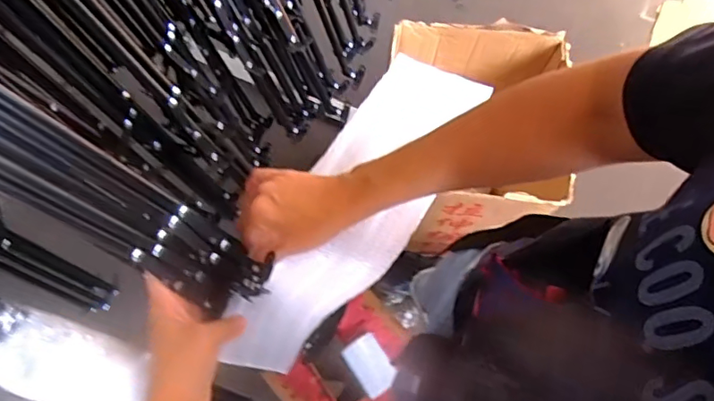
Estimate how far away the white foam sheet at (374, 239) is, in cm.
51.1
